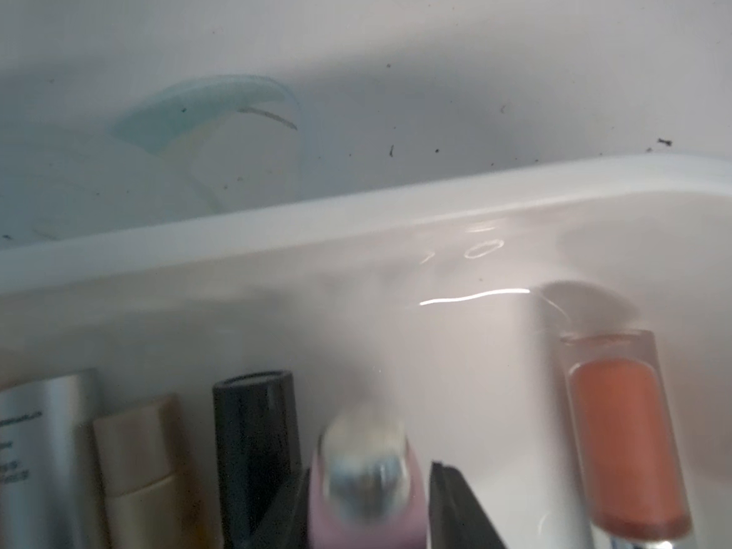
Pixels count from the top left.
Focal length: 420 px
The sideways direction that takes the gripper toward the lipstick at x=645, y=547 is right.
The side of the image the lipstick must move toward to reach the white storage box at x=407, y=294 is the left.
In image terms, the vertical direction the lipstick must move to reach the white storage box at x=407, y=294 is up.
